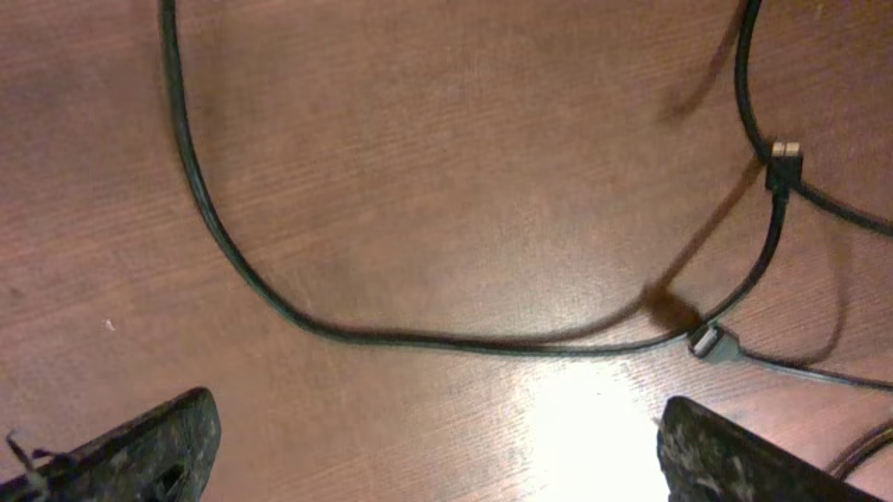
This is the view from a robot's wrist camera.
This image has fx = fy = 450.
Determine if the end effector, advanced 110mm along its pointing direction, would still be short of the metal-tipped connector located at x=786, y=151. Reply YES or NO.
YES.

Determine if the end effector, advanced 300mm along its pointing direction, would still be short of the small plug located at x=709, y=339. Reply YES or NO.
NO.

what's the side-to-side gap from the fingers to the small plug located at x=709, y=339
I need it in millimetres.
right: 147

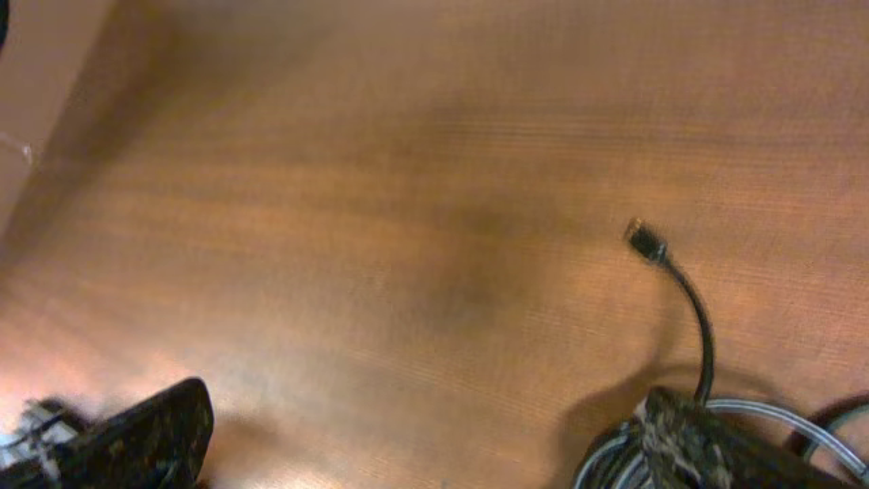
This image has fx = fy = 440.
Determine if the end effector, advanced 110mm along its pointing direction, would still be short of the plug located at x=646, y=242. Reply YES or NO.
YES.

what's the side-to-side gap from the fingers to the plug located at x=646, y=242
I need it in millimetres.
right: 134

